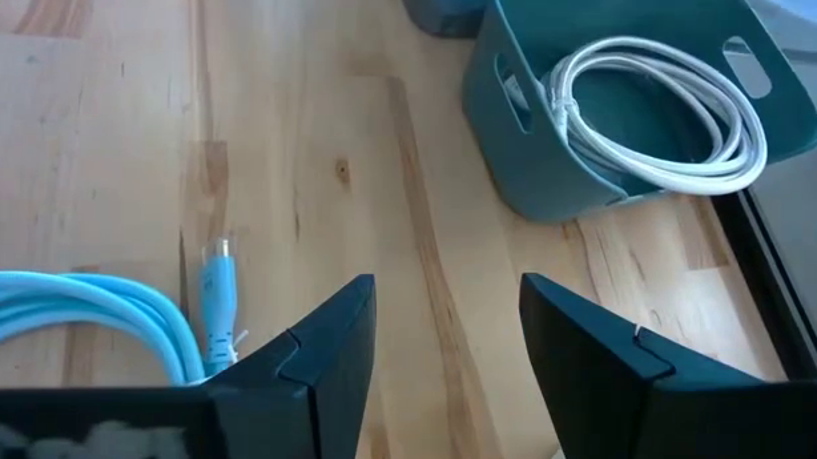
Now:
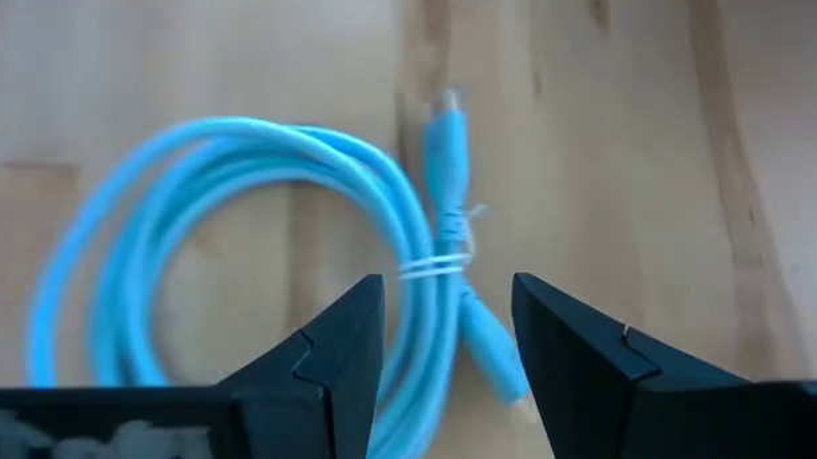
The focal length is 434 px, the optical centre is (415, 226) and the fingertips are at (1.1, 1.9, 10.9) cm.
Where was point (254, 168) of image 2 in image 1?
[29, 312]
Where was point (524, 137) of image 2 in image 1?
[286, 271]
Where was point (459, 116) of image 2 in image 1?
[229, 259]
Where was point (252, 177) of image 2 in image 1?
[27, 321]
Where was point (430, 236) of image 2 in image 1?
[201, 360]
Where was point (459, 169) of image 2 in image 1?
[229, 303]
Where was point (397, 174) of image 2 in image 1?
[172, 310]
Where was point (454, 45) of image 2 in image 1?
[230, 198]
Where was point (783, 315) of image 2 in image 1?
[472, 382]
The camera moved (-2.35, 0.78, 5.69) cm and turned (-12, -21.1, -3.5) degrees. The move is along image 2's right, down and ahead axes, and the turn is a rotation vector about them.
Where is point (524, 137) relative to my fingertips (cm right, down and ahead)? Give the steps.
In image 1: (286, 271)
Lens distortion: small
With the camera's turn undone = (286, 271) rotated by (12, 21.1, 3.5) degrees = (450, 176)
Disparity in x = 450 - 524 = -74 px
Pixels from centre = 450 - 415 = 35 px
Depth = (focal length · move right - pixels from centre · move ahead) / disparity = (434 · (-2.35) - 35 · 5.69) / (-74) = (-1019.9 - 199.15) / (-74) = -1219.05 / (-74) = 16.5 cm
Right of the camera = (x - centre x) · depth / focal length = (524 - 415) · 16.5 / 434 = 4.1 cm
Down from the camera = (y - centre y) · depth / focal length = (137 - 226) · 16.5 / 434 = -3.4 cm
Offset = (right, down, depth) - fingertips = (4.1, -3.4, 16.5) - (1.1, 1.9, 10.9) = (3.0, -5.3, 5.6) cm
Is that point where the fingertips would close? no
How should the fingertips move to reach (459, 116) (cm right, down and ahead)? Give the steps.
In image 1: (229, 259)
Lens distortion: small
With the camera's turn undone = (229, 259) rotated by (12, 21.1, 3.5) degrees = (400, 162)
Disparity in x = 400 - 459 = -59 px
Pixels from centre = 400 - 415 = -15 px
Depth = (focal length · move right - pixels from centre · move ahead) / disparity = (434 · (-2.35) - (-15) · 5.69) / (-59) = (-1019.9 - (-85.35)) / (-59) = -934.55 / (-59) = 15.8 cm
Right of the camera = (x - centre x) · depth / focal length = (459 - 415) · 15.8 / 434 = 1.6 cm
Down from the camera = (y - centre y) · depth / focal length = (116 - 226) · 15.8 / 434 = -4.0 cm
Offset = (right, down, depth) - fingertips = (1.6, -4.0, 15.8) - (1.1, 1.9, 10.9) = (0.5, -5.9, 4.9) cm
Is that point where the fingertips would close? no
